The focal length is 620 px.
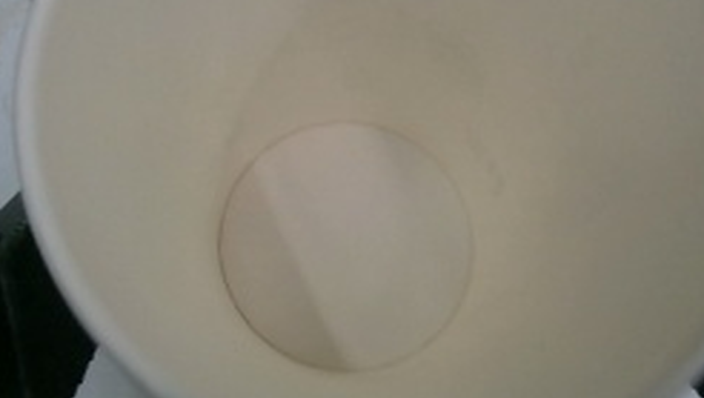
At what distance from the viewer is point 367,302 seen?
0.434ft

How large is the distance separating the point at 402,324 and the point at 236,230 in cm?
4.1

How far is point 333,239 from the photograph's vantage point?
135 mm

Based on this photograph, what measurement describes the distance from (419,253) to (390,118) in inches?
1.17

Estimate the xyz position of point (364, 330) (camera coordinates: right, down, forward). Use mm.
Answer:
(2, 27, 130)

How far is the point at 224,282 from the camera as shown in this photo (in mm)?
130

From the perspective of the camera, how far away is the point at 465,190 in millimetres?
137

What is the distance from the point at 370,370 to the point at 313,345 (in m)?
0.013

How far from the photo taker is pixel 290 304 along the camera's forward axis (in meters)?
0.131

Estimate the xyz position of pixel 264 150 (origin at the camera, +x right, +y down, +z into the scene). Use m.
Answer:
(-0.020, -0.011, 0.138)

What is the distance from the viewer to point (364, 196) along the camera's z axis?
13.9 centimetres

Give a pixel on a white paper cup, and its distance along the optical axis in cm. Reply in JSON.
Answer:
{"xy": [393, 136], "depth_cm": 14.3}

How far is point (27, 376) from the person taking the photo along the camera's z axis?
0.226 feet

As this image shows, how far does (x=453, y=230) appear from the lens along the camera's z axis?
0.138 metres
